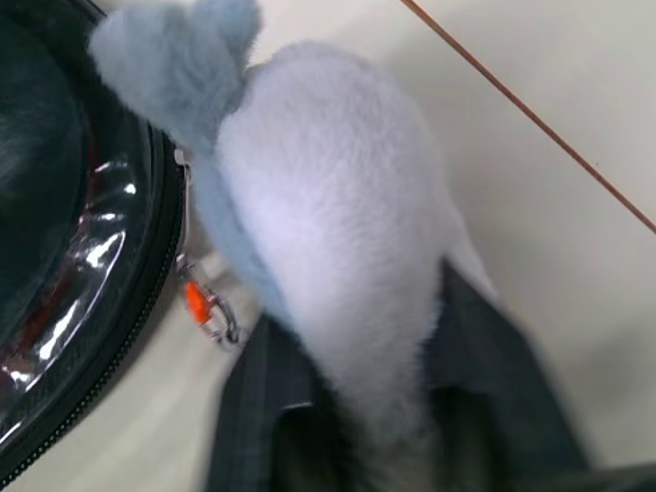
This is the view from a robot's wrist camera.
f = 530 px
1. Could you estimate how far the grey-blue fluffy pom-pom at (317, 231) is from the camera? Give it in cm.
The camera is 6.6 cm from the grey-blue fluffy pom-pom at (317, 231).
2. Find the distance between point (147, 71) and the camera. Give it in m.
0.069 m from the camera.
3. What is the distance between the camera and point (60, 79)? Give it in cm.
It's about 13.8 cm away.
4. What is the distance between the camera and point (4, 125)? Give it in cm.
I'd estimate 13.5 cm.
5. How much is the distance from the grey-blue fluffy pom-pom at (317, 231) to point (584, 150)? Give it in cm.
They're about 11.3 cm apart.
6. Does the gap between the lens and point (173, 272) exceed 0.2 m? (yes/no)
No.
